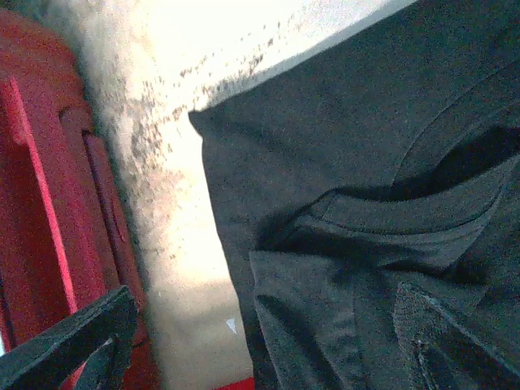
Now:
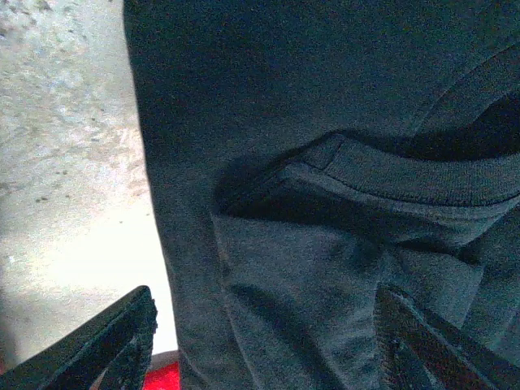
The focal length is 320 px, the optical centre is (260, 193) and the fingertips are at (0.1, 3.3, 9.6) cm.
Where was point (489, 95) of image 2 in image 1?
[444, 144]
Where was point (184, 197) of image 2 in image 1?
[237, 245]
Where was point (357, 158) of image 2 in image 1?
[344, 206]
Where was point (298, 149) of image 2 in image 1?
[308, 205]
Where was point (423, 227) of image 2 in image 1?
[401, 253]
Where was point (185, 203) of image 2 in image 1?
[241, 250]
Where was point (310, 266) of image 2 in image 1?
[310, 283]
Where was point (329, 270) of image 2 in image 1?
[323, 285]
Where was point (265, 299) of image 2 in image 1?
[280, 307]
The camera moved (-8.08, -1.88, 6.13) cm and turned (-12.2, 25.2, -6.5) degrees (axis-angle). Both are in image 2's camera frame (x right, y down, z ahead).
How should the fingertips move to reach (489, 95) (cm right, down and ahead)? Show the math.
Match in image 1: (444, 144)
Lens distortion: small
With the camera's turn undone = (444, 144) rotated by (12.2, -25.2, 6.5) degrees = (298, 94)
Shift in x = 298 - 489 = -191 px
Pixels from centre = 298 - 260 = 38 px
Depth = (focal length * move right - pixels from centre * move ahead) / shift = (320 * (-8.08) - 38 * 6.13) / (-191) = (-2585.6 - 232.94) / (-191) = -2818.54 / (-191) = 14.8 cm
Right of the camera: about 10.8 cm
Down from the camera: about -4.6 cm
Offset = (right, down, depth) - fingertips = (10.8, -4.6, 14.8) - (0.1, 3.3, 9.6) = (10.7, -7.9, 5.2) cm
Would the fingertips close on that exact spot? no
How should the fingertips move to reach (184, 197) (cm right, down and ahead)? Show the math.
Match in image 1: (237, 245)
Lens distortion: small
With the camera's turn undone = (237, 245) rotated by (12.2, -25.2, 6.5) degrees = (79, 166)
Shift in x = 79 - 184 = -105 px
Pixels from centre = 79 - 260 = -181 px
Depth = (focal length * move right - pixels from centre * move ahead) / shift = (320 * (-8.08) - (-181) * 6.13) / (-105) = (-2585.6 - (-1109.53)) / (-105) = -1476.07 / (-105) = 14.1 cm
Right of the camera = (x - centre x) * depth / focal length = (184 - 260) * 14.1 / 320 = -3.3 cm
Down from the camera = (y - centre y) * depth / focal length = (197 - 193) * 14.1 / 320 = 0.2 cm
Offset = (right, down, depth) - fingertips = (-3.3, 0.2, 14.1) - (0.1, 3.3, 9.6) = (-3.4, -3.1, 4.5) cm
Would the fingertips close on that exact spot? no
